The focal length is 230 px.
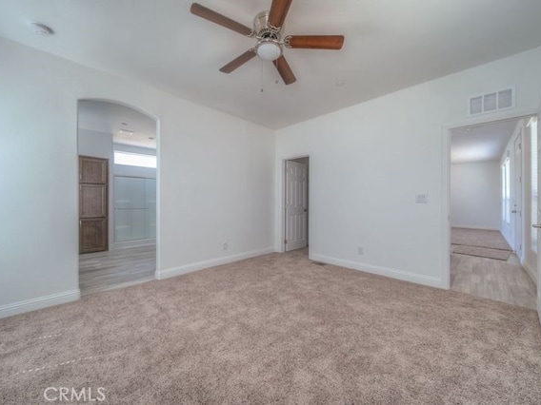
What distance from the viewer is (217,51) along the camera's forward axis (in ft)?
8.51

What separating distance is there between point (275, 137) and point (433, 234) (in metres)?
3.71

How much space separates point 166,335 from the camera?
6.87 feet

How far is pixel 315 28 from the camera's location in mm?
2198

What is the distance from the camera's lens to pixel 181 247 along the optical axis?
383 centimetres

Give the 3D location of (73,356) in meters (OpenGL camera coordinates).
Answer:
(-1.51, -1.18, -1.85)

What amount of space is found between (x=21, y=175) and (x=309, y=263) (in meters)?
4.07

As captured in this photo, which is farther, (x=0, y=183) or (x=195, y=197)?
(x=195, y=197)

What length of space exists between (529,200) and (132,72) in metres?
6.44

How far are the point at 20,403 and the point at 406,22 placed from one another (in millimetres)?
3976

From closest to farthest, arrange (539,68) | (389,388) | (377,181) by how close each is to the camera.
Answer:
1. (389,388)
2. (539,68)
3. (377,181)

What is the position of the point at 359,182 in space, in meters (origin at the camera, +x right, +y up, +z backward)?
(1.53, 0.35, -3.93)

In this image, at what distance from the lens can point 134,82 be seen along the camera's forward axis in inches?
131

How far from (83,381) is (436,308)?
318 cm

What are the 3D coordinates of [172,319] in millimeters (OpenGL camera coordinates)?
(-967, -1173, -2361)

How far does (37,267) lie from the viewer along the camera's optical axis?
2667 mm

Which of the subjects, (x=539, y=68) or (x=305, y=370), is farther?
(x=539, y=68)

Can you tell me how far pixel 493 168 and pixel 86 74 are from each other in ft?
41.6

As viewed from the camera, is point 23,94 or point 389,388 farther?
point 23,94

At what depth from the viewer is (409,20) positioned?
6.78ft

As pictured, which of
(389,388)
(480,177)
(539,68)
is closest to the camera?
(389,388)

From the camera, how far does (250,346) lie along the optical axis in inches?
74.9

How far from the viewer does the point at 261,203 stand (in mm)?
5154
